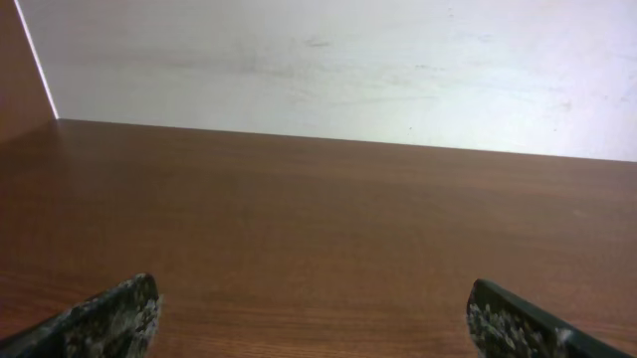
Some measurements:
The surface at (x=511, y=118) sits 58.9 centimeters from the camera.
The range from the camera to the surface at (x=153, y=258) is 33.5 centimeters.
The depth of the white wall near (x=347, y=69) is 56.5 centimeters.
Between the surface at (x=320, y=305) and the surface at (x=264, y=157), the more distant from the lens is the surface at (x=264, y=157).
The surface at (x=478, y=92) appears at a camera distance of 57.0 centimeters.
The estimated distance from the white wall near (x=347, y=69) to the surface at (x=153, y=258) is 42.2 centimeters.
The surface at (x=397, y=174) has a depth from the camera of 52.1 centimeters.
